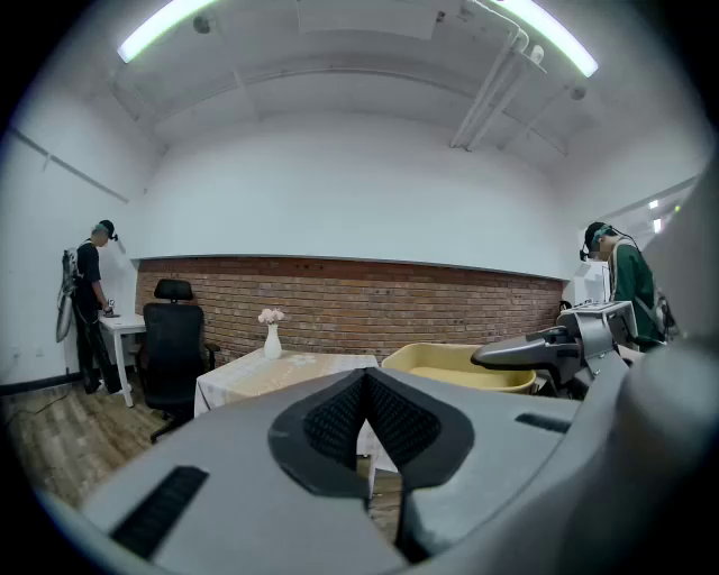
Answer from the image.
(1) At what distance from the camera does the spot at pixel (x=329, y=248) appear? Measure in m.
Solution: ~1.21 m.
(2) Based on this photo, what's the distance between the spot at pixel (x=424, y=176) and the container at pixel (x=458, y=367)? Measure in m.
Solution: ~1.60 m.
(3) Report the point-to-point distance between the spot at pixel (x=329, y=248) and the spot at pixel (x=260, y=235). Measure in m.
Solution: ~0.58 m.
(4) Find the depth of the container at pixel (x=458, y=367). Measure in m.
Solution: ~0.22 m.
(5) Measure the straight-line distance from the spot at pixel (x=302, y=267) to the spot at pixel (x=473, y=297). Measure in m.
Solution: ~1.54 m.
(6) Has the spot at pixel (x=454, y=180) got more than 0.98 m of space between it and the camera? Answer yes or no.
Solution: Yes.
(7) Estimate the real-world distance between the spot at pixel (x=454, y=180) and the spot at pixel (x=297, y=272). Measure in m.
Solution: ~1.65 m.
